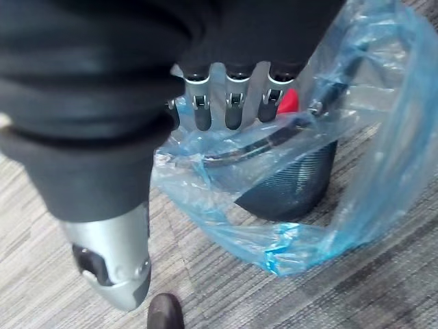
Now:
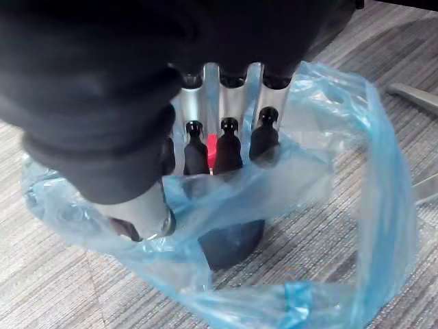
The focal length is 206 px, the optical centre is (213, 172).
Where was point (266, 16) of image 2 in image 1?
on the gripper
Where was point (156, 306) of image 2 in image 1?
[225, 252]
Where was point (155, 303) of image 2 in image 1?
[223, 251]
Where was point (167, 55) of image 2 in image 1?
on the gripper
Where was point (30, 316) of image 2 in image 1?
hidden
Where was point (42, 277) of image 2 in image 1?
hidden
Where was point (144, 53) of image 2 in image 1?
on the gripper
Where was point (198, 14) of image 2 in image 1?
on the gripper
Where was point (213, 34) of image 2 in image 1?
on the gripper
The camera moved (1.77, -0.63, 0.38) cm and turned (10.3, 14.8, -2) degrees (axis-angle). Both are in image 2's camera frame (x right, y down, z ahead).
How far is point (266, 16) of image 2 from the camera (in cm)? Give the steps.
Match in image 1: it moves with the camera, so can't triangulate
Depth ≈ 4.9 cm
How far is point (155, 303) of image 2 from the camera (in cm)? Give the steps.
Match in image 1: (223, 251)
Lens distortion: small
With the camera's turn undone = (223, 251) rotated by (-10.3, -14.8, 2) degrees = (164, 299)
Parallax in x = 164 − 155 = 9 px, too small to triangulate
Depth ≈ 32.7 cm
